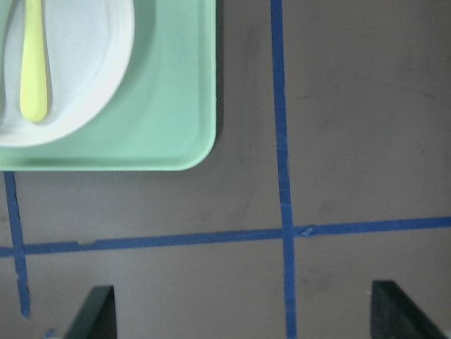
Measured at the fingertips, my distance to the plate at (90, 22) is 0.272 m.
